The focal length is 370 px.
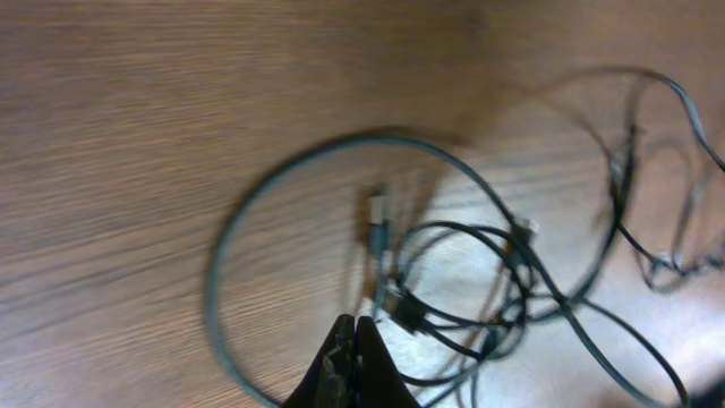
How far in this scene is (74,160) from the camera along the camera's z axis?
132 millimetres

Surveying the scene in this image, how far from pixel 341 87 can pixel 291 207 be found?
0.06 m

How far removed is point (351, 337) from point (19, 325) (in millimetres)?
139

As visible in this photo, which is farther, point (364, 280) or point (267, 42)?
point (364, 280)

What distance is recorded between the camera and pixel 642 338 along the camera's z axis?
353 mm

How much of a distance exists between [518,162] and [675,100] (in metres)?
0.17

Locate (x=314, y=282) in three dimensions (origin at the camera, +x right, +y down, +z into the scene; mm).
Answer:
(-25, 39, 185)

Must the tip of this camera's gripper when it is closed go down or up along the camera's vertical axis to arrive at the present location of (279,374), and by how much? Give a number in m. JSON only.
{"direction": "down", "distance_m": 0.054}

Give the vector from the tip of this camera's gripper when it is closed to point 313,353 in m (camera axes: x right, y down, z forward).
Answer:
(-0.026, 0.045, 0.099)

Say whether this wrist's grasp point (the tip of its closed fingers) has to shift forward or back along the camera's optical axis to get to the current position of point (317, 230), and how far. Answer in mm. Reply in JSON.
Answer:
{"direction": "forward", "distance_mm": 84}

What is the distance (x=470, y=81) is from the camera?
0.20 m

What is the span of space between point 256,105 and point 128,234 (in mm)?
72

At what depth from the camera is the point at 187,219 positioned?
0.15 m

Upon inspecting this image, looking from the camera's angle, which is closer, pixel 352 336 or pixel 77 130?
pixel 352 336

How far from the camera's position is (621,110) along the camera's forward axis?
25.9 cm

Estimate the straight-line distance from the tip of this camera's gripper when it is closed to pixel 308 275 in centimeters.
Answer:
9.1

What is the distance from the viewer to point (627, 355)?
34.7 cm

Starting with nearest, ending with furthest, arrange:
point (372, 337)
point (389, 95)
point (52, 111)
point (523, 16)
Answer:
point (372, 337)
point (52, 111)
point (389, 95)
point (523, 16)

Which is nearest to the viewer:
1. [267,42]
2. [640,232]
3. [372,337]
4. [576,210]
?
[372,337]

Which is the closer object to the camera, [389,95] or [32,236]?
[32,236]

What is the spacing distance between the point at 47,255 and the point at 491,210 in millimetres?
217

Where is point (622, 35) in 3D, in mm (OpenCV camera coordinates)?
(172, -112, 242)

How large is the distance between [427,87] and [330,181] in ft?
0.23

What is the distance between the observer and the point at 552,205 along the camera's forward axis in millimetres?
250

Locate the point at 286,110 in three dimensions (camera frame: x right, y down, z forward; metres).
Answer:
(-0.034, -0.041, 0.160)

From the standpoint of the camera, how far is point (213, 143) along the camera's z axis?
0.15m

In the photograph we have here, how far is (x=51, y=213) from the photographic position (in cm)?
13.2
